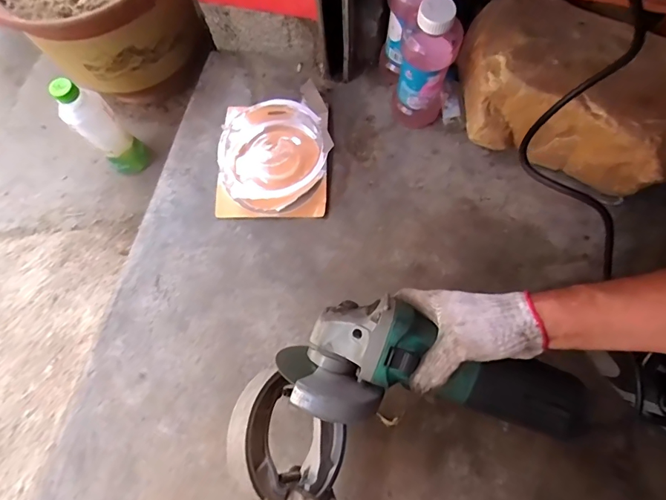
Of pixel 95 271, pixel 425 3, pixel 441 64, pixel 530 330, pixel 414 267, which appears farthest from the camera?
pixel 95 271

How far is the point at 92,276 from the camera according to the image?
0.64 meters

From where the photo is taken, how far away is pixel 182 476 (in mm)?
528

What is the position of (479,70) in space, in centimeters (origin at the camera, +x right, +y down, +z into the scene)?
(18.9, -23.1, 54.2)

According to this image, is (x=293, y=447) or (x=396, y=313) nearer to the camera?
(x=396, y=313)

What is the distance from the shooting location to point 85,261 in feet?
2.17

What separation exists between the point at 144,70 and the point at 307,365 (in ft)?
1.85

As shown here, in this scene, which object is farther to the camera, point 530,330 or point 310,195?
point 310,195

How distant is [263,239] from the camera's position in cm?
60.8

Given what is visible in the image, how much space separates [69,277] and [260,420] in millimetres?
427

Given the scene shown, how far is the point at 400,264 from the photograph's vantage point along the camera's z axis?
58.4cm

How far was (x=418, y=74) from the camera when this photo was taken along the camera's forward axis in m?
0.54

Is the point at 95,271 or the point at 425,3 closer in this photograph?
the point at 425,3

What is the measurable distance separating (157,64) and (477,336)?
64.7 centimetres

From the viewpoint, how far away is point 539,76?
0.51 m

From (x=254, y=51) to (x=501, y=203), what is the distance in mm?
456

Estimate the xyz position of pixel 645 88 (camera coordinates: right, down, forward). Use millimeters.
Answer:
(381, -197, 501)

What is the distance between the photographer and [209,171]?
637 mm

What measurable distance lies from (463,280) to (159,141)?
0.59 metres

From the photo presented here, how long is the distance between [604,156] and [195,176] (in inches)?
21.61

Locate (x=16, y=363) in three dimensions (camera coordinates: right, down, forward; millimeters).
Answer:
(-426, 153, 615)

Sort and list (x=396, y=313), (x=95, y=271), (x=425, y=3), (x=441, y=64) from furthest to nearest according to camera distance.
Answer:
(x=95, y=271) > (x=441, y=64) > (x=425, y=3) > (x=396, y=313)

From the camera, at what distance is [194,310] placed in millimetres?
581
